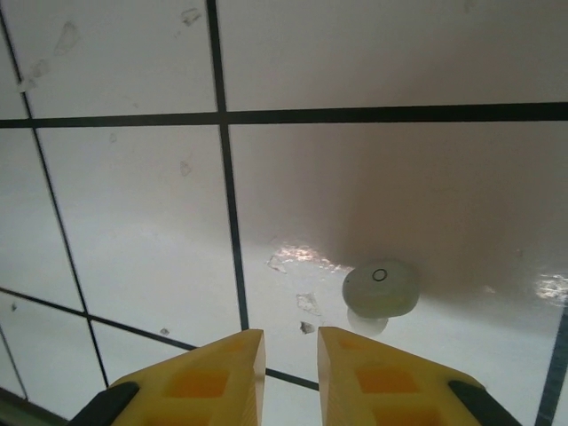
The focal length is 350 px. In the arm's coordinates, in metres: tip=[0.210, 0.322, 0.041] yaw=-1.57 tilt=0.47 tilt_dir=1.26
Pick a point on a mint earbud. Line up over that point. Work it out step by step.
Mint earbud: pixel (382, 286)
Where the gripper would land: (328, 294)
Offset right in the image ≈ 0.019 m
Offset up in the image ≈ 0.013 m
Image right, in the arm's axes = (cos(yaw), sin(yaw)) = (cos(-1.57), sin(-1.57)) = (0.001, -1.000)
Image up, in the arm's axes = (-sin(yaw), cos(yaw)) = (1.000, 0.001)
Move = offset right * image right + offset up * image up = 0.019 * (0.001, -1.000) + 0.013 * (1.000, 0.001) = (0.013, -0.019) m
Goal = tip + move = (0.210, 0.322) + (0.013, -0.019) = (0.223, 0.303) m
Distance to move = sqrt(0.013^2 + (-0.019)^2) = 0.023 m
Already lined up (within 0.02 m)? 0.023 >= 0.02, so no
